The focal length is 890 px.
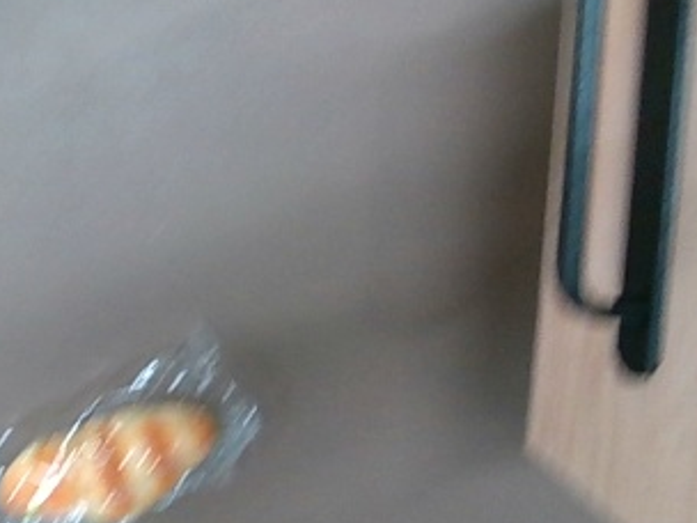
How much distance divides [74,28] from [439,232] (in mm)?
252

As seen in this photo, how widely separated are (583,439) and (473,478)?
0.197m

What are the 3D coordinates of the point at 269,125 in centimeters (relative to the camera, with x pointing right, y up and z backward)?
(-4.9, 8.2, -53.3)

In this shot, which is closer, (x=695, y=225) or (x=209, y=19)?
(x=695, y=225)

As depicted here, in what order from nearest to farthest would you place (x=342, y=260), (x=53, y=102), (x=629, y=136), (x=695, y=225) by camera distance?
(x=695, y=225), (x=629, y=136), (x=53, y=102), (x=342, y=260)

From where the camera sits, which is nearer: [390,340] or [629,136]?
[629,136]

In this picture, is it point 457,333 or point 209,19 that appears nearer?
point 209,19

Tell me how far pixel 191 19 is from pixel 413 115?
0.478 feet

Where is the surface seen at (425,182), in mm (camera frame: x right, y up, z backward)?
(46, 49, -559)

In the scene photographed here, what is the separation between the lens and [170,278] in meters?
0.528

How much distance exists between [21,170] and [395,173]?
0.224 metres

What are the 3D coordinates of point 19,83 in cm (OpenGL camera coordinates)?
(-19.0, 10.3, -49.6)

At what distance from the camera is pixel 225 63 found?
522mm

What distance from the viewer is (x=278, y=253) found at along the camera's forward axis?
0.543 metres

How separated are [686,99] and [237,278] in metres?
0.291

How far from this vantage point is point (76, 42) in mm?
501

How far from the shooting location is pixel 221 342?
538mm

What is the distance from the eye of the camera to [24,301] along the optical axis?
0.511m

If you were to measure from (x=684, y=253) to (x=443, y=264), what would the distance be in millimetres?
249

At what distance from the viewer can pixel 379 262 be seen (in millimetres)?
559

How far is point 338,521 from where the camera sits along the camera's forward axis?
566mm

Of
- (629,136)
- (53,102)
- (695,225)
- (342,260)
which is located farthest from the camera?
(342,260)

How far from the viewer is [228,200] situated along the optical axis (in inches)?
20.95
